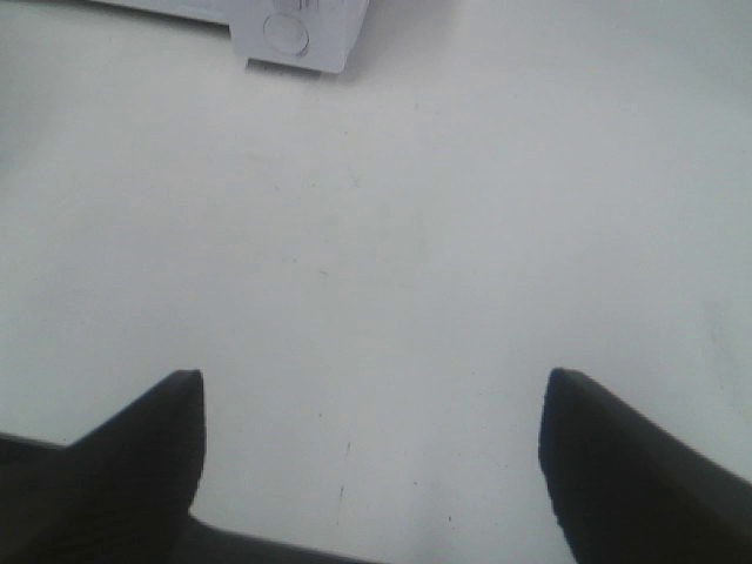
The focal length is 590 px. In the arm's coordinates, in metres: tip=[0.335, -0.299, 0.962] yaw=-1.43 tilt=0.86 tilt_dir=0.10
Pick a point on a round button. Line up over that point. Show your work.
Round button: at (286, 32)
Going straight down, the gripper lands at: (346, 518)
Gap right in the picture ~ -0.052 m
Gap up in the picture ~ 0.346 m
Picture right, in the arm's axes = (cos(yaw), sin(yaw)) = (cos(-1.43), sin(-1.43)) = (0.140, -0.990)
Picture up, in the arm's axes = (-sin(yaw), cos(yaw)) = (0.990, 0.140)
Move = gap right * picture right + gap up * picture up = -0.052 * (0.140, -0.990) + 0.346 * (0.990, 0.140) = (0.335, 0.100) m
New position = tip + move = (0.335, -0.299) + (0.335, 0.100) = (0.670, -0.199) m
Length of the move = sqrt(0.335**2 + 0.100**2) = 0.350 m
Lined up to begin with (within 0.02 m)? 0.350 >= 0.02, so no
